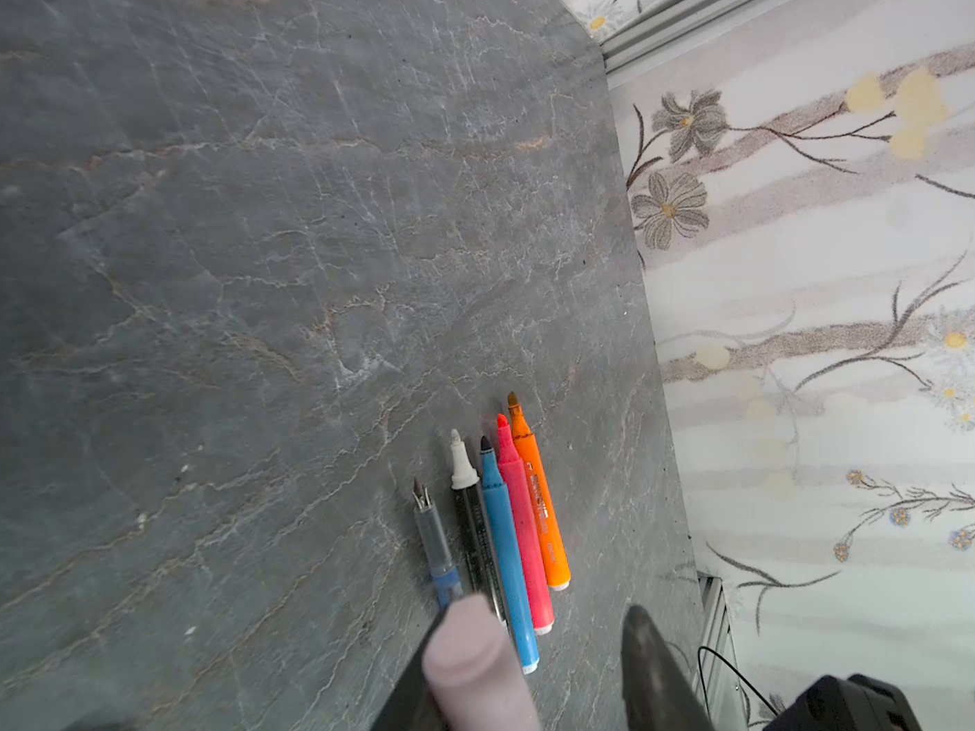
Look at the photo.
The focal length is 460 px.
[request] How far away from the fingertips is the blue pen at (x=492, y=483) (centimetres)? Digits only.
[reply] 15.1
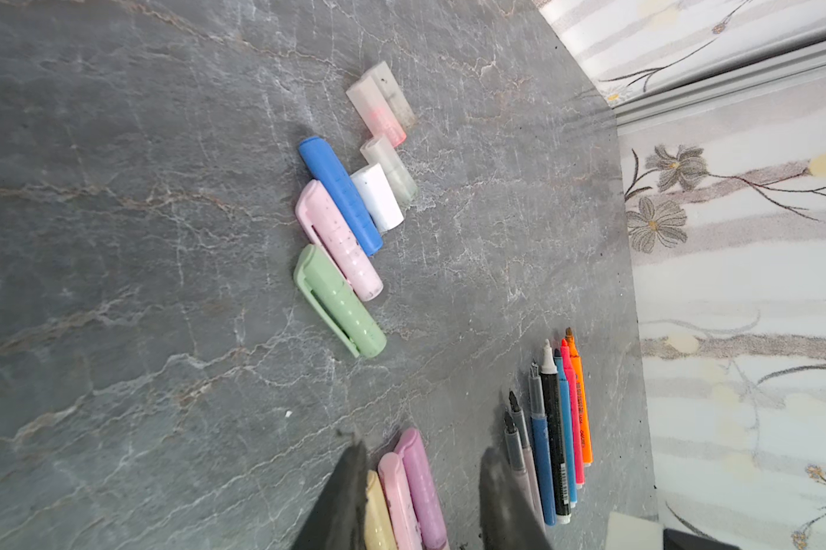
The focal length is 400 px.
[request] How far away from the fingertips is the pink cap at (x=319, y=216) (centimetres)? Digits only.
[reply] 10.5
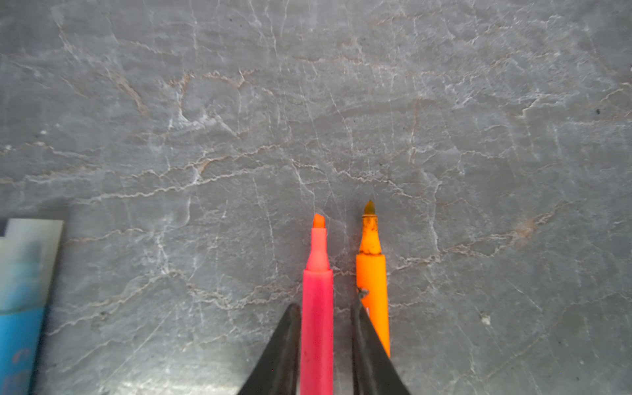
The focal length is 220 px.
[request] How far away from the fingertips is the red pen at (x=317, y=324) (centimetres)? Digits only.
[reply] 0.6
